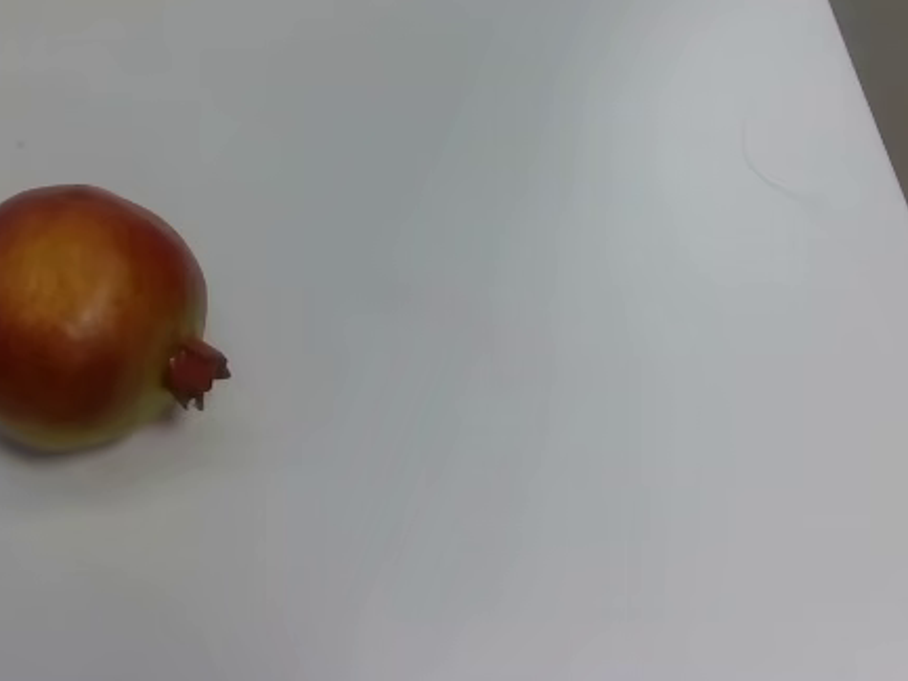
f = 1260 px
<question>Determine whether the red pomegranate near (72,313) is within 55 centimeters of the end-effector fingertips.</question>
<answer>yep</answer>
